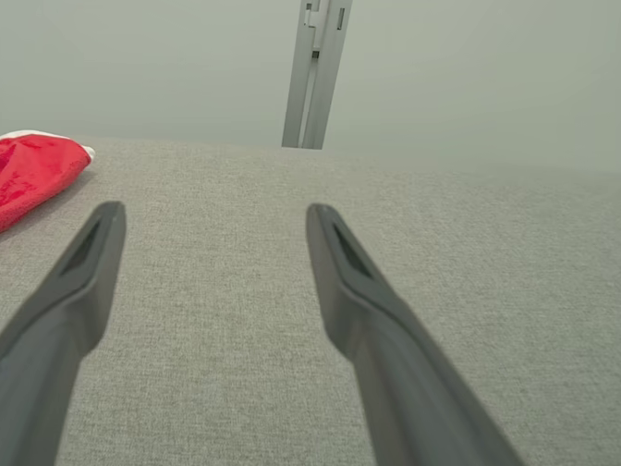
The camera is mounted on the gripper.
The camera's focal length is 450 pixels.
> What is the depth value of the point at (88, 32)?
About 68.8 cm.
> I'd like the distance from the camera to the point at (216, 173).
Roughly 43.5 cm.
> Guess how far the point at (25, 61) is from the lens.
Roughly 68.7 cm from the viewpoint.
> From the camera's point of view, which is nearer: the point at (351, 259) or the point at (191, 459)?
That would be the point at (351, 259).
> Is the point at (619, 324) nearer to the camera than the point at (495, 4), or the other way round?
the point at (619, 324)
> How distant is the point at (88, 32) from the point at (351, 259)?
It comes to 78.7 cm.
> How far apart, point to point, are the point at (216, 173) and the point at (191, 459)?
Roughly 28.0 cm in a straight line.
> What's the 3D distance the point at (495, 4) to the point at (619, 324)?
Roughly 64.3 cm.
